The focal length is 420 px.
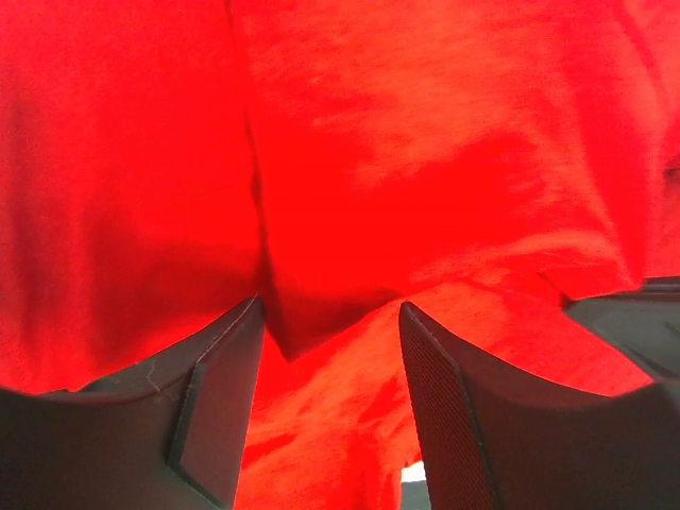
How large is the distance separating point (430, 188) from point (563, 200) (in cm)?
5.5

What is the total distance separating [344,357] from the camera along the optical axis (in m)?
0.185

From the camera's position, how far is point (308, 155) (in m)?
0.124

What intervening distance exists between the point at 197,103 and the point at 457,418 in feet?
0.318

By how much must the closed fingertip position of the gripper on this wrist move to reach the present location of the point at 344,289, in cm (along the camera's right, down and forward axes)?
(0.6, -0.7, 0.7)

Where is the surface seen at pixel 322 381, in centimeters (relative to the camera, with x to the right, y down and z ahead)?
(-0.4, 5.5, 18.7)

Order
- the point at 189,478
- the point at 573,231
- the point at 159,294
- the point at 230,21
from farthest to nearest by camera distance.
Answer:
the point at 573,231 > the point at 159,294 > the point at 230,21 > the point at 189,478

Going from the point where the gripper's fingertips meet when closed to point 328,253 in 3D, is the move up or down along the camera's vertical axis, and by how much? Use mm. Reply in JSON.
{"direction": "up", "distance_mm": 20}

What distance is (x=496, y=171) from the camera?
149 millimetres

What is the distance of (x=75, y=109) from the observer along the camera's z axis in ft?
0.329

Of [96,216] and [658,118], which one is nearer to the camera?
[96,216]

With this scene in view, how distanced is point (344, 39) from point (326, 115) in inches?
0.78

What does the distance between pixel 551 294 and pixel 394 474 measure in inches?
5.61

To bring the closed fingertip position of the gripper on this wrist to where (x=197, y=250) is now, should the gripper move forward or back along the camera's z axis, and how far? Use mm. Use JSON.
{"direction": "back", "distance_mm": 21}

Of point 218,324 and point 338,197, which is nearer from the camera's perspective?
point 218,324

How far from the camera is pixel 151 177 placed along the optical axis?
0.115 m

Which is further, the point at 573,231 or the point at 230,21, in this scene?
the point at 573,231

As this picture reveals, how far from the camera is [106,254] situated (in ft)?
0.399

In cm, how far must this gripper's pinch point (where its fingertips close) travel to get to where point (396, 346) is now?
6.3

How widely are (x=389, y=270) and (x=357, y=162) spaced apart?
4.7 centimetres

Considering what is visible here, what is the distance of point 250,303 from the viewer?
13.6 cm

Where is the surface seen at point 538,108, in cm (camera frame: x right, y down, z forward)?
(7.1, -5.1, 14.2)

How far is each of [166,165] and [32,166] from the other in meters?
0.032

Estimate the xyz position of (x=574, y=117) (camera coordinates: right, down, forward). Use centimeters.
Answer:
(8.6, -5.0, 14.7)

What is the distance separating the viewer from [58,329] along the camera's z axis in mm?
127

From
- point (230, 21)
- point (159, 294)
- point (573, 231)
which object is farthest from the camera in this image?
point (573, 231)

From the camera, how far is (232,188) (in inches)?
4.80
